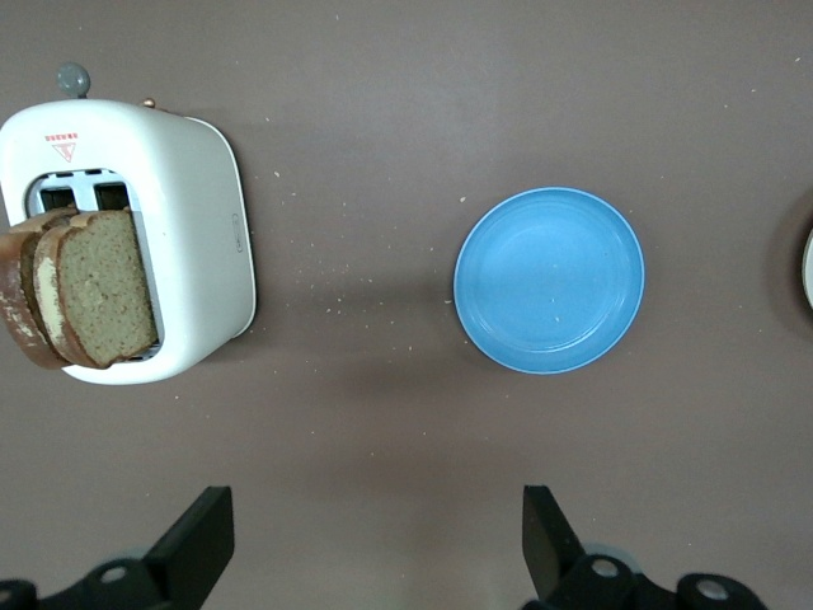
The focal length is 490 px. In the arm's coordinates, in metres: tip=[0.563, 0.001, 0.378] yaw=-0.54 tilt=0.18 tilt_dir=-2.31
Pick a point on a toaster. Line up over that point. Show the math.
Toaster: at (89, 153)
Spot straight below the gripper: (414, 273)
Offset right in the image ≈ -0.231 m
Offset up in the image ≈ 0.124 m
Image right, in the arm's axes = (cos(yaw), sin(yaw)) = (cos(-0.54), sin(-0.54)) = (0.858, -0.514)
Image up, in the arm's axes = (-sin(yaw), cos(yaw)) = (0.514, 0.858)
Move = offset right × image right + offset up × image up = -0.231 × (0.858, -0.514) + 0.124 × (0.514, 0.858) = (-0.134, 0.225) m
New position = tip + move = (0.563, 0.001) + (-0.134, 0.225) = (0.429, 0.226) m
Length of the move = √((-0.134)² + 0.225²) = 0.262 m
Already lined up (within 0.02 m)? 0.262 ≥ 0.02, so no
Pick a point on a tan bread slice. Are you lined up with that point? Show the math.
Tan bread slice: at (89, 267)
Spot straight below the gripper: (414, 273)
Offset right in the image ≈ -0.216 m
Offset up in the image ≈ 0.047 m
Image right, in the arm's axes = (cos(yaw), sin(yaw)) = (cos(-0.54), sin(-0.54)) = (0.858, -0.514)
Image up, in the arm's axes = (-sin(yaw), cos(yaw)) = (0.514, 0.858)
Move = offset right × image right + offset up × image up = -0.216 × (0.858, -0.514) + 0.047 × (0.514, 0.858) = (-0.161, 0.151) m
New position = tip + move = (0.563, 0.001) + (-0.161, 0.151) = (0.402, 0.152) m
Length of the move = √((-0.161)² + 0.151²) = 0.221 m
Lined up (within 0.02 m)? 0.221 ≥ 0.02, so no
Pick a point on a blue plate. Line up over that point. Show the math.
Blue plate: at (549, 273)
Spot straight below the gripper: (414, 273)
Offset right in the image ≈ 0.146 m
Offset up in the image ≈ -0.001 m
Image right, in the arm's axes = (cos(yaw), sin(yaw)) = (cos(-0.54), sin(-0.54)) = (0.858, -0.514)
Image up, in the arm's axes = (-sin(yaw), cos(yaw)) = (0.514, 0.858)
Move = offset right × image right + offset up × image up = 0.146 × (0.858, -0.514) + (-0.001) × (0.514, 0.858) = (0.125, -0.076) m
New position = tip + move = (0.563, 0.001) + (0.125, -0.076) = (0.688, -0.075) m
Length of the move = √(0.125² + (-0.076)²) = 0.146 m
Already lined up (within 0.02 m)? 0.146 ≥ 0.02, so no
